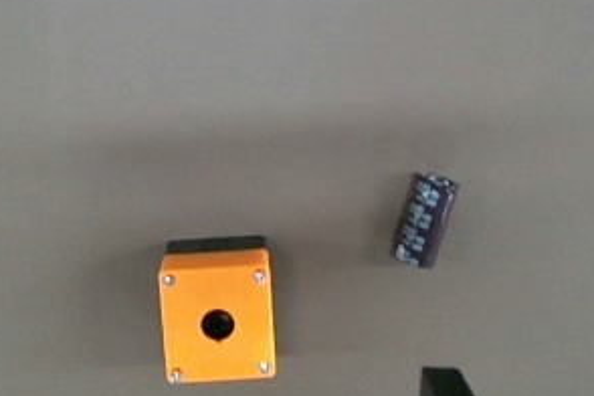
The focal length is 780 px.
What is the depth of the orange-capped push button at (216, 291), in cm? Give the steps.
Actual size ≈ 9.5 cm
Edge pixels: (213, 238), (221, 381)
Apparent size = √((221 - 213)² + (381 - 238)²) = 143 px
Distance from the camera = focal length × actual size / apparent size = 780 × 9.5 / 143 = 51.8 cm
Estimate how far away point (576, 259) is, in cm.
57.0
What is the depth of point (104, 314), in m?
0.570
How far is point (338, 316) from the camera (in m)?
0.573
